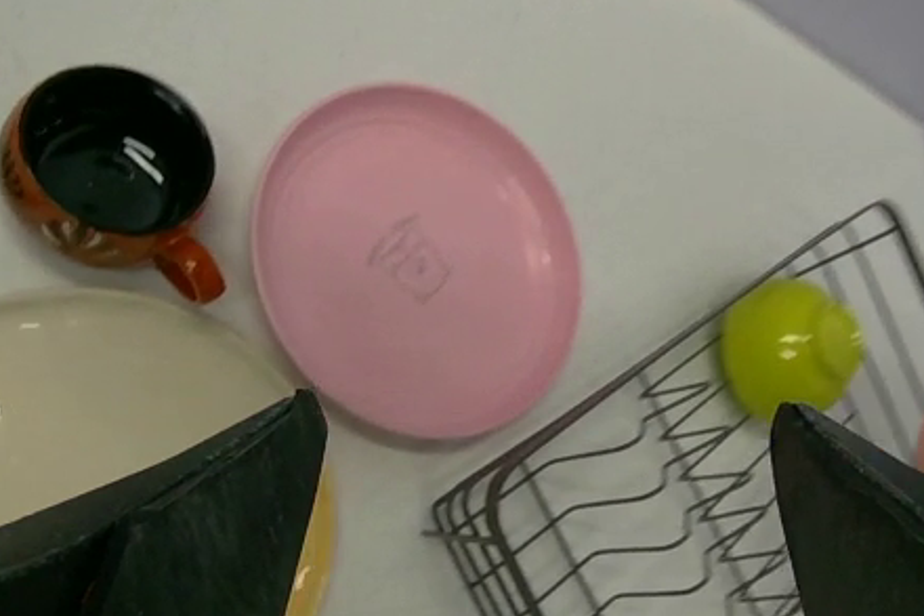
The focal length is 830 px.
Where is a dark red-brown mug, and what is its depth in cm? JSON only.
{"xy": [112, 167], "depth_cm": 36.2}
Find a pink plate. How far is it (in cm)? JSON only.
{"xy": [414, 261], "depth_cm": 46.7}
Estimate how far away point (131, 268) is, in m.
0.378
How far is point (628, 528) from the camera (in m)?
0.523
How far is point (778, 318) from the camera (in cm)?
56.1
